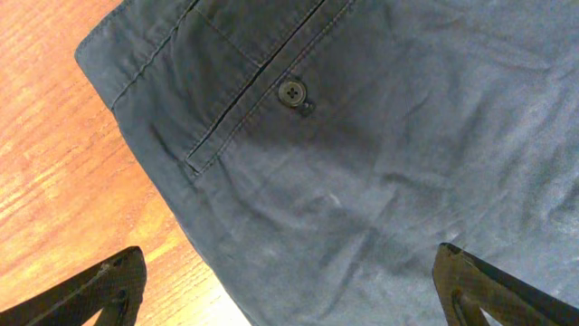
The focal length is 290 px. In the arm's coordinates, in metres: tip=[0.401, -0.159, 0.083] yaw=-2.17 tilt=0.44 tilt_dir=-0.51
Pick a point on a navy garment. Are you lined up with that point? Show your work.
Navy garment: pixel (318, 190)
Going straight down, the gripper lands at: (292, 224)
Offset right in the picture ≈ 0.014 m
Offset up in the picture ≈ 0.020 m
Picture right, in the arm's axes = (cos(yaw), sin(yaw)) = (cos(-2.17), sin(-2.17)) = (-0.564, -0.826)
Picture up, in the arm's axes = (-sin(yaw), cos(yaw)) = (0.826, -0.564)
Move = offset right · picture right + offset up · picture up = 0.014 · (-0.564, -0.826) + 0.020 · (0.826, -0.564) = (0.009, -0.023) m
New position = tip + move = (0.401, -0.159) + (0.009, -0.023) = (0.410, -0.182) m
Length of the move = √(0.009² + (-0.023)²) = 0.025 m
Lined up (within 0.02 m)? 0.025 ≥ 0.02, so no
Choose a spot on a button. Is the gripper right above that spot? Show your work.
Button: pixel (292, 89)
Going straight down, the gripper lands at: (292, 224)
Offset right in the picture ≈ 0.000 m
Offset up in the picture ≈ 0.076 m
Picture right, in the arm's axes = (cos(yaw), sin(yaw)) = (cos(-2.17), sin(-2.17)) = (-0.564, -0.826)
Picture up, in the arm's axes = (-sin(yaw), cos(yaw)) = (0.826, -0.564)
Move = offset right · picture right + offset up · picture up = 0.000 · (-0.564, -0.826) + 0.076 · (0.826, -0.564) = (0.063, -0.043) m
New position = tip + move = (0.401, -0.159) + (0.063, -0.043) = (0.464, -0.202) m
Length of the move = √(0.063² + (-0.043)²) = 0.076 m
Lined up (within 0.02 m)? 0.076 ≥ 0.02, so no
